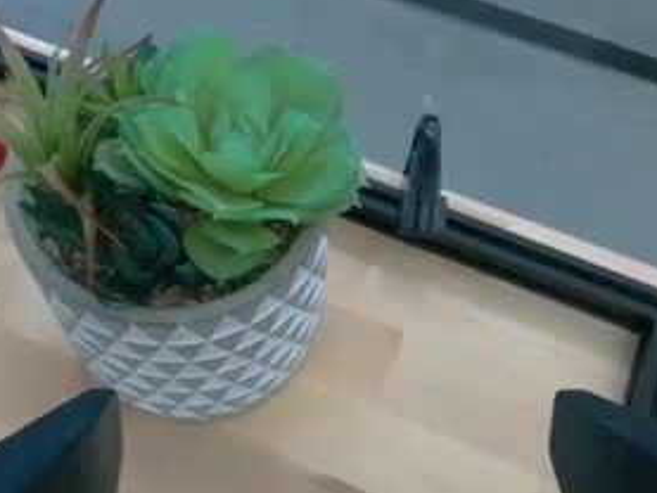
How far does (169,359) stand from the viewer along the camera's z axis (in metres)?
0.300

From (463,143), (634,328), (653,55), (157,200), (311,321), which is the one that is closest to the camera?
(157,200)

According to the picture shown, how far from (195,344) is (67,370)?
131 millimetres

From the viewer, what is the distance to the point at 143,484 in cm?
36.3

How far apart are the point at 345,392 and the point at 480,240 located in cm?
11.4

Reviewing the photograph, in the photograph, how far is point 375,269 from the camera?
1.422 feet

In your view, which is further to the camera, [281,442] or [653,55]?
[653,55]

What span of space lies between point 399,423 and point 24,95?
23.6cm

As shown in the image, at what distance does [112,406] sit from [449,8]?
181.8 cm

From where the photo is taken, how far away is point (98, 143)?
27.0cm

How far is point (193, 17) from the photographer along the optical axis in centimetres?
171.7

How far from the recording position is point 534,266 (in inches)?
16.78

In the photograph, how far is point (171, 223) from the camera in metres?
0.269

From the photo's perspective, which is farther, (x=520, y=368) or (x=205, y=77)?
(x=520, y=368)

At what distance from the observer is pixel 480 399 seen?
1.312 feet

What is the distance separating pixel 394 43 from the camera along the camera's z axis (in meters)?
1.729

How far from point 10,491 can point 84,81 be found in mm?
229

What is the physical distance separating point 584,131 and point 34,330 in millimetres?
1450

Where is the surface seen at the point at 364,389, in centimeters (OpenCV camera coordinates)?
(1.8, 7.4, 39.7)

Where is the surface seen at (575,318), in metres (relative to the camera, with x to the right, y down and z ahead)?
(0.134, 0.040, 0.428)

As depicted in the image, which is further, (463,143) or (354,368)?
(463,143)

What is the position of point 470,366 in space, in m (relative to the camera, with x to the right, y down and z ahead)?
(0.074, 0.063, 0.409)

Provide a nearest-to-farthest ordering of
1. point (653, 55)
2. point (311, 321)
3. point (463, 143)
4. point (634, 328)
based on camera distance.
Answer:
point (311, 321), point (634, 328), point (463, 143), point (653, 55)
